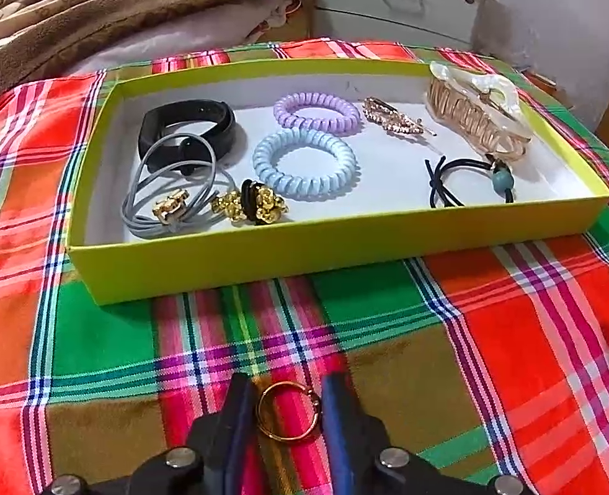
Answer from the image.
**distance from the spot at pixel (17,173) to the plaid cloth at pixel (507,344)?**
11.2 inches

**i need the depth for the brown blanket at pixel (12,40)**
12.9 inches

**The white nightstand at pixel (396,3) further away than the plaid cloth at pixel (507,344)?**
yes

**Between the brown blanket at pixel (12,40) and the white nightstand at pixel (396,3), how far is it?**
30.0 inches

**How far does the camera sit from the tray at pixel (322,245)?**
5.6 inches

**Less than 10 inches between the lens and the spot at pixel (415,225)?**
yes

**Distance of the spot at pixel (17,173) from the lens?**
7.4 inches

